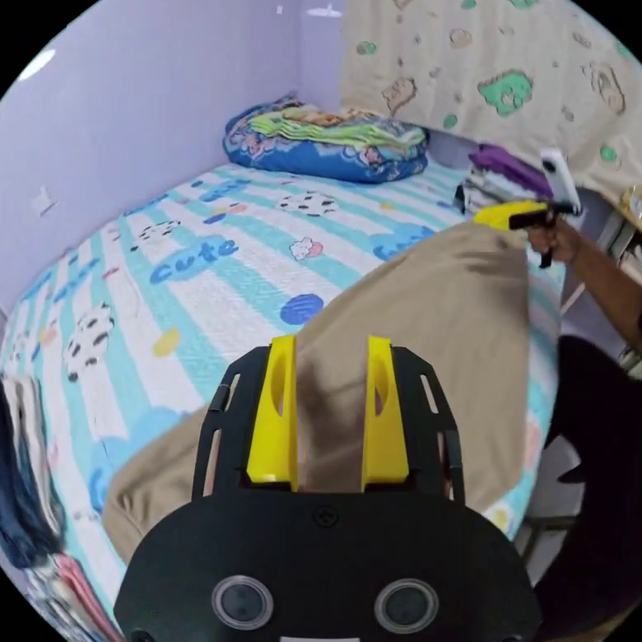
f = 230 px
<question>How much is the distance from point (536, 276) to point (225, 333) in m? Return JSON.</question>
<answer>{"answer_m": 0.789}</answer>
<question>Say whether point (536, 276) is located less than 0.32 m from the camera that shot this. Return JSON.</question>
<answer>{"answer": false}</answer>
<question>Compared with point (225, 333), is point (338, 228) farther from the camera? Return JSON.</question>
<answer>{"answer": true}</answer>
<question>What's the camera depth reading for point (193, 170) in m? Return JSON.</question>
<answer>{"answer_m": 1.088}</answer>
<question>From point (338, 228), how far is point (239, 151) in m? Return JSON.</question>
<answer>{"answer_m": 0.973}</answer>
